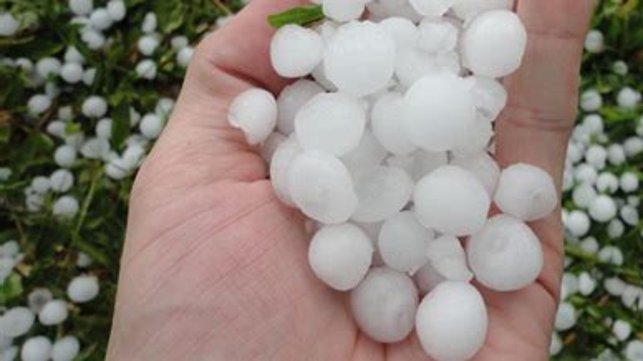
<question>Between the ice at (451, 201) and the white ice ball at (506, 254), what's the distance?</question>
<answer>0.7in</answer>
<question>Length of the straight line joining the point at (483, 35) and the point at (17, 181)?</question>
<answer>6.1in</answer>
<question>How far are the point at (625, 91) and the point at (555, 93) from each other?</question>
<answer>3.3in</answer>
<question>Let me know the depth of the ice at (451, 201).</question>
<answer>10.3in</answer>
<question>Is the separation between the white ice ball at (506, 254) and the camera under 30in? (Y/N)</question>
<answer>Y</answer>
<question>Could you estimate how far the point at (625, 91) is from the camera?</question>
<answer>14.4in</answer>
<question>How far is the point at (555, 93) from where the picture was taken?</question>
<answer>11.4in</answer>
